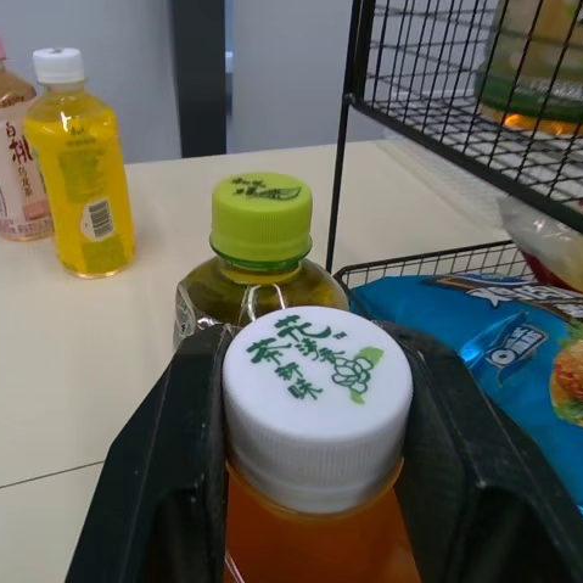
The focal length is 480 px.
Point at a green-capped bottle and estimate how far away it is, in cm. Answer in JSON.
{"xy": [257, 275], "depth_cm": 14.1}
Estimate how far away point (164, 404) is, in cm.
6.8
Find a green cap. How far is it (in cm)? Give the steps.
Position in the image: (261, 224)
Edges: (211, 216), (311, 219)
Apparent size = √((311 − 211)² + (219 − 216)²) = 100 px
True size ≈ 2.8 cm
Distance from the camera = focal length × true size ÷ apparent size = 480 × 2.8 ÷ 100 = 13.4 cm
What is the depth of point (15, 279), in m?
0.36
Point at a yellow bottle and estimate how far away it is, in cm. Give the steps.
Position in the image: (71, 129)
Edges: (50, 49), (111, 274)
Apparent size = √((111 − 50)² + (274 − 49)²) = 233 px
True size ≈ 15.6 cm
Distance from the camera = focal length × true size ÷ apparent size = 480 × 15.6 ÷ 233 = 32.1 cm
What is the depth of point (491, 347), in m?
0.20
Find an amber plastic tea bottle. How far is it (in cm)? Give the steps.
Position in the image: (320, 387)
Edges: (229, 447), (400, 444)
Apparent size = √((400 − 229)² + (447 − 444)²) = 171 px
True size ≈ 2.6 cm
Distance from the camera = focal length × true size ÷ apparent size = 480 × 2.6 ÷ 171 = 7.3 cm
